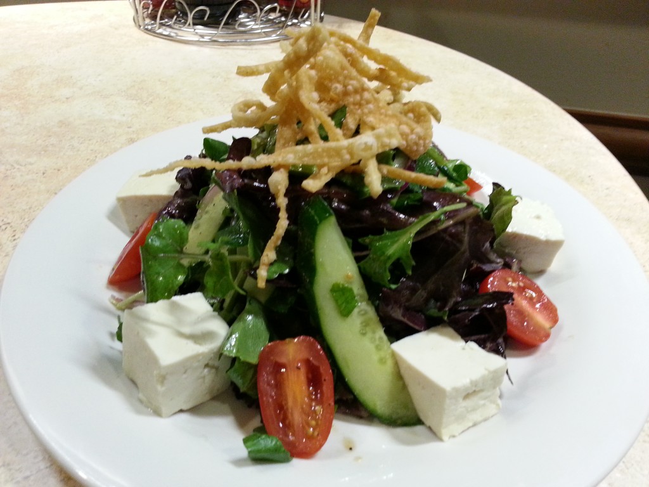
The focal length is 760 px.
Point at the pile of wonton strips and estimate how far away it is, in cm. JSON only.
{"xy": [312, 105], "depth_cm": 27.5}
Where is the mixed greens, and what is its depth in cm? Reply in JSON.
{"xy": [379, 235], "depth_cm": 29.3}
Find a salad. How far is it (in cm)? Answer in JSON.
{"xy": [332, 245], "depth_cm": 28.0}
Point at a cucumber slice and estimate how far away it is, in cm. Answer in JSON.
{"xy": [356, 327], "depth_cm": 27.5}
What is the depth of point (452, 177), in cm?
33.2
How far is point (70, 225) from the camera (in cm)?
31.8
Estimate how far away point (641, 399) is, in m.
0.253
